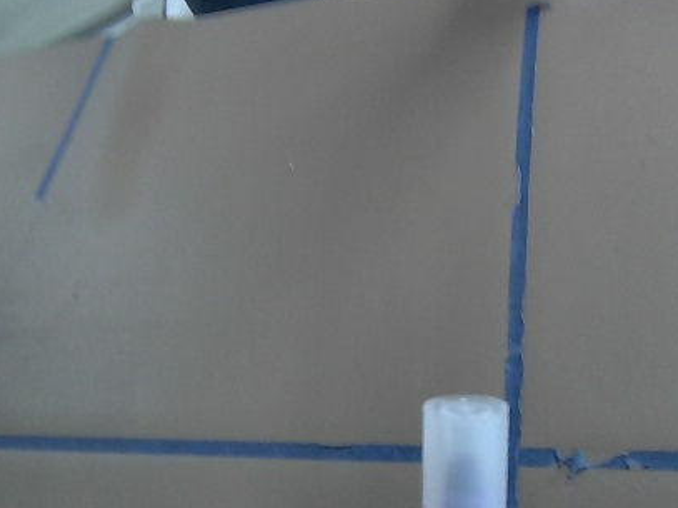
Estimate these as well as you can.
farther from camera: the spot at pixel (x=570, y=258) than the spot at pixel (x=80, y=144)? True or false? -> false
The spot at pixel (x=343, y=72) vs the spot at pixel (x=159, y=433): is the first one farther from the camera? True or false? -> true
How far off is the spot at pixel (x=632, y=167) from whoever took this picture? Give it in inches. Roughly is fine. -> approx. 18 inches
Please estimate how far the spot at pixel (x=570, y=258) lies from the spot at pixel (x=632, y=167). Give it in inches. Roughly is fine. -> approx. 3 inches
